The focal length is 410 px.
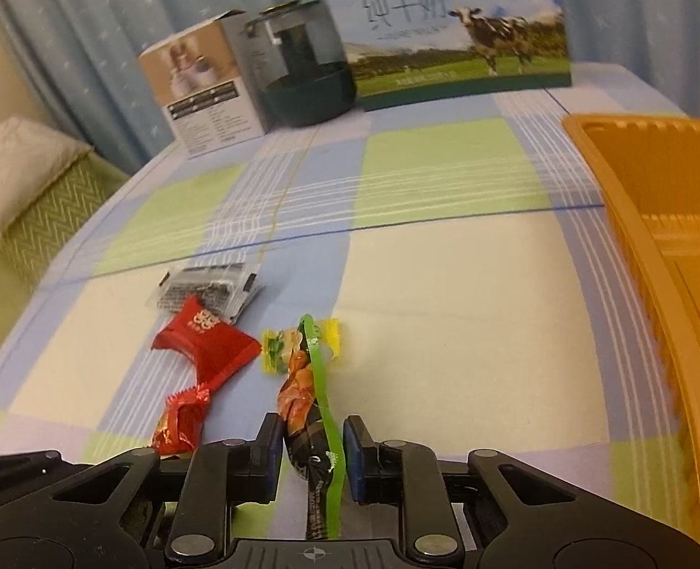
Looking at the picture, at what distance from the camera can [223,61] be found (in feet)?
1.55

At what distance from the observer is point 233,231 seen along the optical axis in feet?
1.17

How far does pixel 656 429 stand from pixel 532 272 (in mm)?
115

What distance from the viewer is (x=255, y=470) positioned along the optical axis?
3.50 inches

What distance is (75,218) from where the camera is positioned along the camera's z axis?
1.01 m

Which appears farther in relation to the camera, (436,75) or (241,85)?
(241,85)

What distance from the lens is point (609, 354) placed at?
17.3 cm

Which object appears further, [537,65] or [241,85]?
[241,85]

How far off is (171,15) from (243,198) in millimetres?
762

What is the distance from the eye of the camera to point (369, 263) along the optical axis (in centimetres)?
27.3

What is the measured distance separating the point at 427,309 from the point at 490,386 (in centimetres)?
6.1

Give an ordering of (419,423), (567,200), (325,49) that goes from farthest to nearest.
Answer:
(325,49) > (567,200) > (419,423)

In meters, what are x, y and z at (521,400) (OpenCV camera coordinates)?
(0.078, 0.050, 0.172)

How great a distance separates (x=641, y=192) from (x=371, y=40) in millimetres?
351

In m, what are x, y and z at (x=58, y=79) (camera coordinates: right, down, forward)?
(-0.971, -0.746, 1.047)

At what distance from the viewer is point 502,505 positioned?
64mm

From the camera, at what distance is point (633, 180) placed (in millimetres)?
222

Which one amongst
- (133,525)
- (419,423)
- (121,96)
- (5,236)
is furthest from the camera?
(121,96)

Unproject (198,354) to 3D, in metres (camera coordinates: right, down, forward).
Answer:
(-0.085, 0.039, 0.221)

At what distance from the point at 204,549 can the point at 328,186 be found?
33.9 centimetres

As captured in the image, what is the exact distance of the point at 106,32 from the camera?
89.6cm

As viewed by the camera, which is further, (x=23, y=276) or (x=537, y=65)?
(x=23, y=276)

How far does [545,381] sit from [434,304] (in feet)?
0.25
